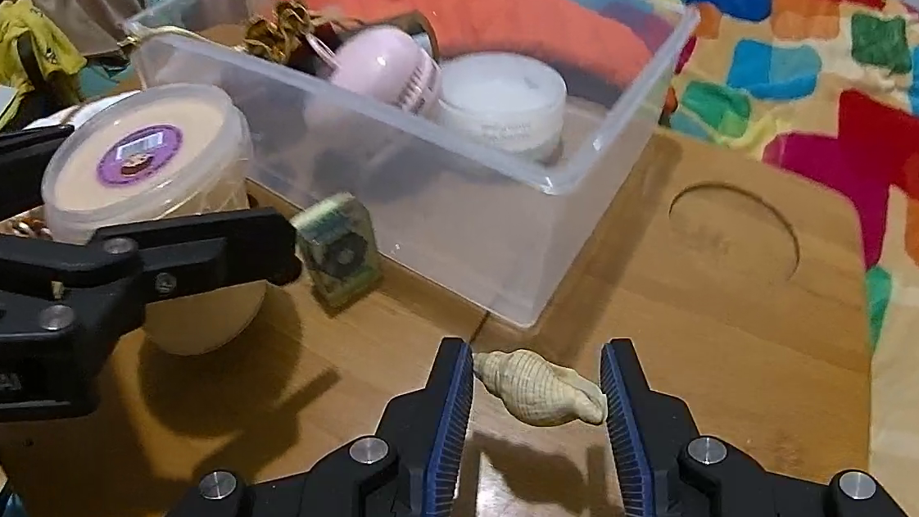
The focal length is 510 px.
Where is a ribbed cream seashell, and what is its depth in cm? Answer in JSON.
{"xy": [541, 394], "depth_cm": 11.1}
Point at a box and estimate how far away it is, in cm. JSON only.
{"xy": [487, 224], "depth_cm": 14.8}
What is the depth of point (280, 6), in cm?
20.8
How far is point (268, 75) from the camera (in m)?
0.15
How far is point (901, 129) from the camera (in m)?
0.47
